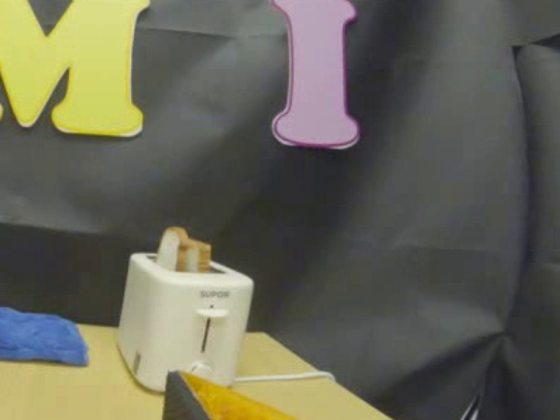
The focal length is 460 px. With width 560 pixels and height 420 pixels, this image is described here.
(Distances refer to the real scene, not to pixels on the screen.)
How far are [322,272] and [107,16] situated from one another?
1.813 feet

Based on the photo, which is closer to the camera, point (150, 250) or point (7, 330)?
point (7, 330)

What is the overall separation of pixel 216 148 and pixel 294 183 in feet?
0.42

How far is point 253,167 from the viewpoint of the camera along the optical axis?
653 mm

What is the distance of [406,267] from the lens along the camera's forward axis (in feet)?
2.32

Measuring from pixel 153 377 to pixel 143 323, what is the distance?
71 millimetres

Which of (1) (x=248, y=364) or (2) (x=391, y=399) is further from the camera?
(2) (x=391, y=399)

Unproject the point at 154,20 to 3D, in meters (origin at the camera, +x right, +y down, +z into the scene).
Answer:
(-0.170, -0.331, 0.624)

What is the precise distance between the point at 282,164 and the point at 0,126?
0.42m

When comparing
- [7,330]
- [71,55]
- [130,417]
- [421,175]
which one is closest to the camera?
[130,417]

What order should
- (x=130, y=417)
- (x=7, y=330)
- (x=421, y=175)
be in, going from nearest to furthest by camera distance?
(x=130, y=417)
(x=7, y=330)
(x=421, y=175)

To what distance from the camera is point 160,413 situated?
1.369ft

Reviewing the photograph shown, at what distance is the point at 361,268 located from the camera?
0.70 metres

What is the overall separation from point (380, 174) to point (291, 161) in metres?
0.15

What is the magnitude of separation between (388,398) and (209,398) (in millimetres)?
684

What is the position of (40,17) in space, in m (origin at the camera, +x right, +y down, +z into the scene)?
(-0.347, -0.349, 0.575)

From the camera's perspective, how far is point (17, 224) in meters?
0.55

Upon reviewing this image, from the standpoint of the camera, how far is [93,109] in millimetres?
590

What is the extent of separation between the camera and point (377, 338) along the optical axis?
27.82 inches

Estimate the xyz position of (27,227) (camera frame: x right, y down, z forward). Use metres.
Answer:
(-0.350, 0.032, 0.561)

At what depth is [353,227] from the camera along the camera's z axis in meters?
0.69

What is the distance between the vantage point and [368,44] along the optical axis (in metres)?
0.69

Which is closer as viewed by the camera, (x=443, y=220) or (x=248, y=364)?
(x=248, y=364)
